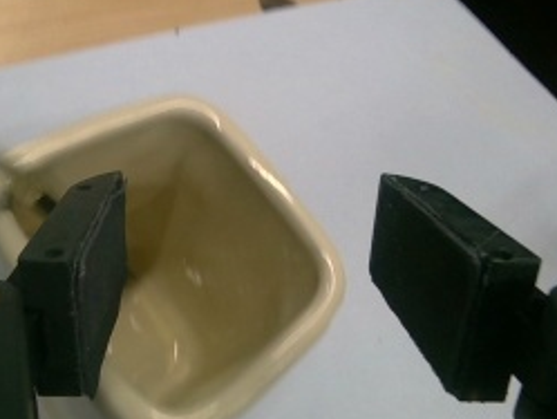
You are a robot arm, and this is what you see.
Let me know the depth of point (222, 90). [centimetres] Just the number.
32.3

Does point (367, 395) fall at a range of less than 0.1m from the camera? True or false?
false

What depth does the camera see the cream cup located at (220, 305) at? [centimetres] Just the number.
19.2

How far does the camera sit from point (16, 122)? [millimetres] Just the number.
233

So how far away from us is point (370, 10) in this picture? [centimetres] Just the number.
47.7

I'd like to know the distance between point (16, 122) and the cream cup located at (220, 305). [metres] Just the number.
0.145

